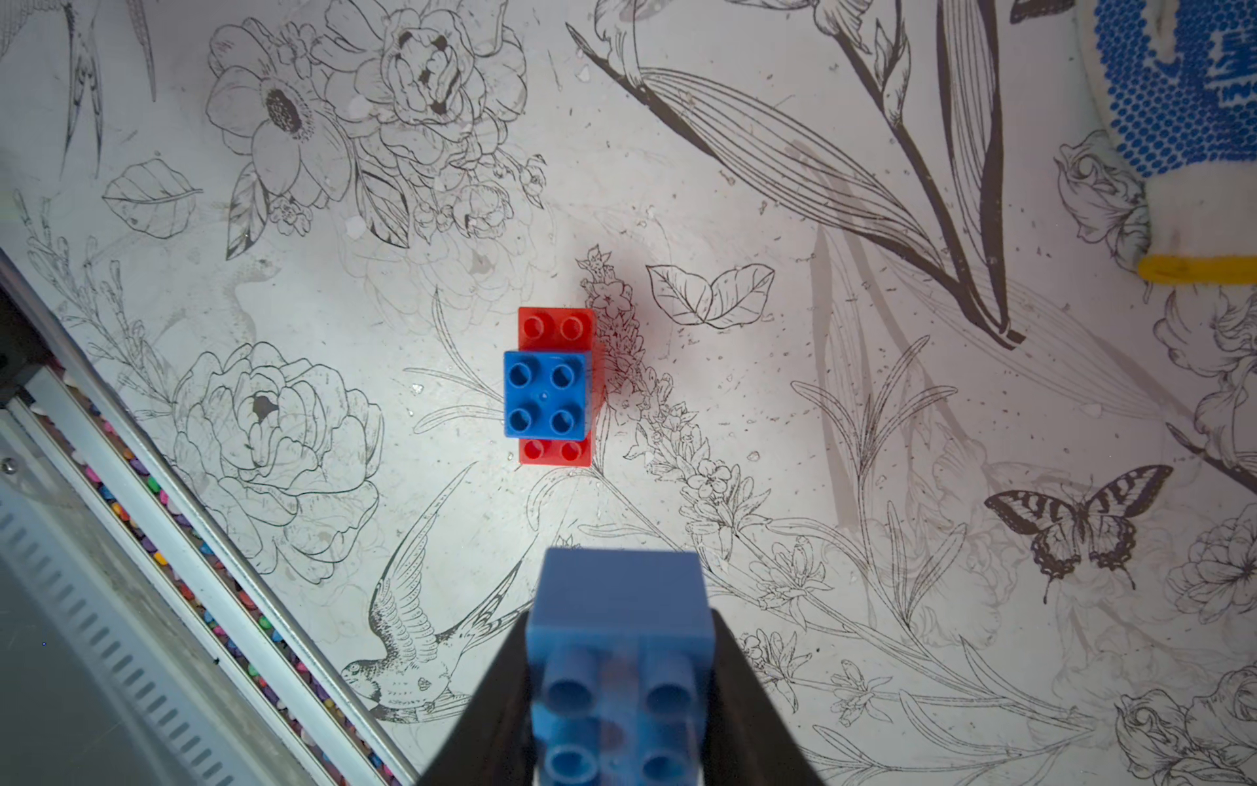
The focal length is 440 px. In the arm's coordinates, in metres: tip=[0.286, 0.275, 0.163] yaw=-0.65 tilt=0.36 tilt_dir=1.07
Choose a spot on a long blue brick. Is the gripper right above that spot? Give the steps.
Long blue brick: at (623, 597)
Going straight down, the gripper lands at: (621, 638)
Error right in the picture ~ 0.001 m
Error up in the picture ~ 0.016 m
Picture right, in the arm's axes = (cos(yaw), sin(yaw)) = (cos(-0.65), sin(-0.65)) = (0.796, -0.605)
Picture up, in the arm's axes = (-sin(yaw), cos(yaw)) = (0.605, 0.796)
Move = error right * picture right + error up * picture up = 0.001 * (0.796, -0.605) + 0.016 * (0.605, 0.796) = (0.010, 0.012) m
Goal = tip + move = (0.286, 0.275) + (0.010, 0.012) = (0.296, 0.287) m
Distance to move = sqrt(0.010**2 + 0.012**2) = 0.016 m
Lined up (within 0.02 m)? 0.016 < 0.02, so yes
